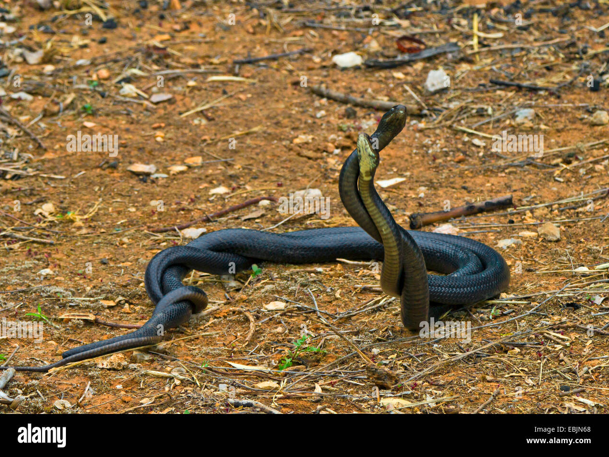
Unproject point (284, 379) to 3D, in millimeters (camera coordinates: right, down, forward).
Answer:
(-122, 916, 3824)

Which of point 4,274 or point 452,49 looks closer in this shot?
point 4,274

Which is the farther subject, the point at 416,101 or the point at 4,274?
the point at 416,101

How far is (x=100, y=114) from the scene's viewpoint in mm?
8085

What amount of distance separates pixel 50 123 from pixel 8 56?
172cm

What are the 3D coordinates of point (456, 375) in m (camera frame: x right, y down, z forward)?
(0.91, 0.88, 3.78)

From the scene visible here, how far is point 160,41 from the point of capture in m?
9.41

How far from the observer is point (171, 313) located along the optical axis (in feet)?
14.7

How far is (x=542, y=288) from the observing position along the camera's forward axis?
4.81 metres

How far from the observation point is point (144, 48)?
912 centimetres

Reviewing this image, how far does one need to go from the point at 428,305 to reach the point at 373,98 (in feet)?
15.6

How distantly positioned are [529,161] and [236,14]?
5.28 m

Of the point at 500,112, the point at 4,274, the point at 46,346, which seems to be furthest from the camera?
the point at 500,112

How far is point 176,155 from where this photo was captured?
7.50 metres

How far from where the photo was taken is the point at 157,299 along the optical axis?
189 inches

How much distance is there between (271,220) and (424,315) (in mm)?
2511

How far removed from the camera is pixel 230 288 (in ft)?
17.7

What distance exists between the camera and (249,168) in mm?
7297

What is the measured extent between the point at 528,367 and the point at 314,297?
1792 mm

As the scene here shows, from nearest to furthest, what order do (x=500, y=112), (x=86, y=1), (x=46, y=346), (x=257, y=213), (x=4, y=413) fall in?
(x=4, y=413)
(x=46, y=346)
(x=257, y=213)
(x=500, y=112)
(x=86, y=1)

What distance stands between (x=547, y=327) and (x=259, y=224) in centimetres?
299

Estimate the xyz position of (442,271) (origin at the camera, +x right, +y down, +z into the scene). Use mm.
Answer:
(1201, 373, 5493)
